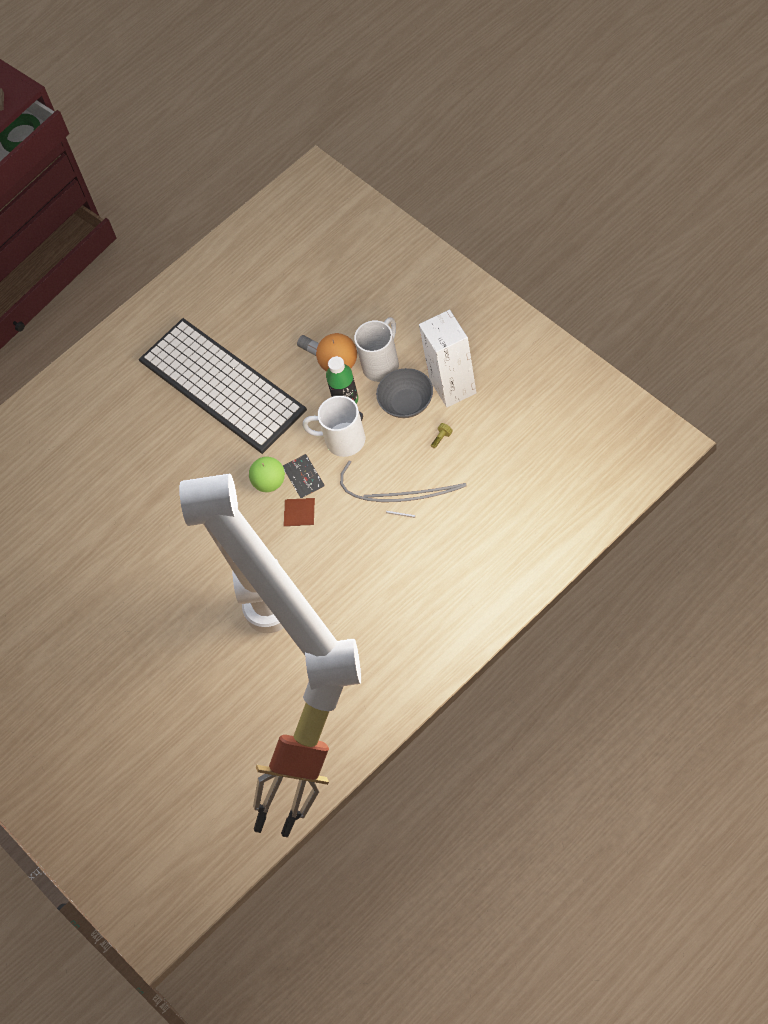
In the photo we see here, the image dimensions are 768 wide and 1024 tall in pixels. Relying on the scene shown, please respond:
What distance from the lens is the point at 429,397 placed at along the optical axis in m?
3.547

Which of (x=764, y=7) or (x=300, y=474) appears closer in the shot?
(x=300, y=474)

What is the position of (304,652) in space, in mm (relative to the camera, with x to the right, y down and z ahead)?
(-127, 225, 2886)

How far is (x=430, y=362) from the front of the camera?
3.495m

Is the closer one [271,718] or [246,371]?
[271,718]

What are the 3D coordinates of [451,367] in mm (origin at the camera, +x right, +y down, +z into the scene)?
(129, -276, 3453)

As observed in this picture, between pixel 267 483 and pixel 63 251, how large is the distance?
1.698 meters

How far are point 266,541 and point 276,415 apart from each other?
0.274m

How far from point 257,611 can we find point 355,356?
0.583m

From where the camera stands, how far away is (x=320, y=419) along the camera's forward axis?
348.5cm

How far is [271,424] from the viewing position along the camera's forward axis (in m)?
3.573

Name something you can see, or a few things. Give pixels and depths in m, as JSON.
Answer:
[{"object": "bottle", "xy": [341, 379], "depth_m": 3.503}, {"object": "mug", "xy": [339, 426], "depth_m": 3.566}]

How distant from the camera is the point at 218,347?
3.685 meters

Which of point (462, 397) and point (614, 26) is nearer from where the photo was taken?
point (462, 397)

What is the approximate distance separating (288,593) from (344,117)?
8.155 ft

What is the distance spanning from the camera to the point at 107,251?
16.093 feet

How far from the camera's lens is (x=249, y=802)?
3210mm

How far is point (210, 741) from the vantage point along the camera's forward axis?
327.7 centimetres
